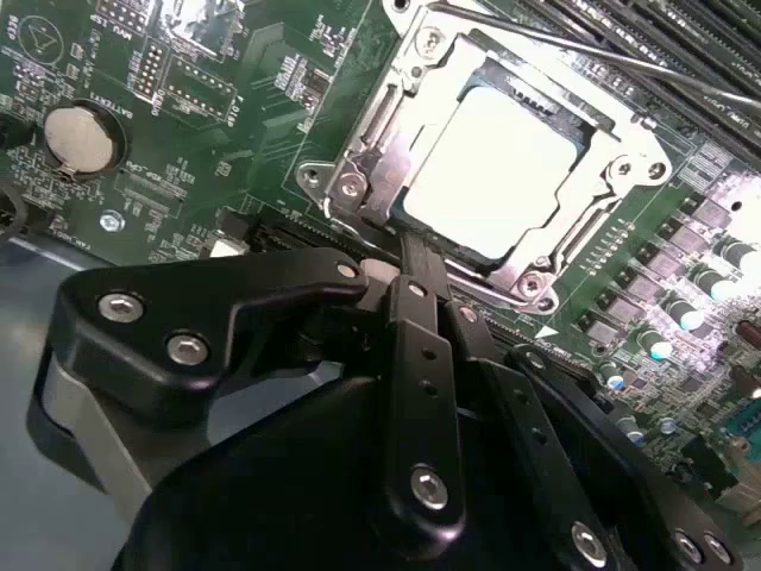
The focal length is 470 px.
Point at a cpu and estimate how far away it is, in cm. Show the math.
Location: (494, 167)
Opposite edges: (454, 241), (532, 116)
Size in the image = sqrt((532 - 454)**2 + (241 - 116)**2) = 147 px
True size ~ 4.5 cm
Distance from the camera = focal length * true size / size in the image = 470 * 4.5 / 147 = 14.4 cm
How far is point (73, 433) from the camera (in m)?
0.07
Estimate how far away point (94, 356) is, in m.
0.07
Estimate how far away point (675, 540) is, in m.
0.08
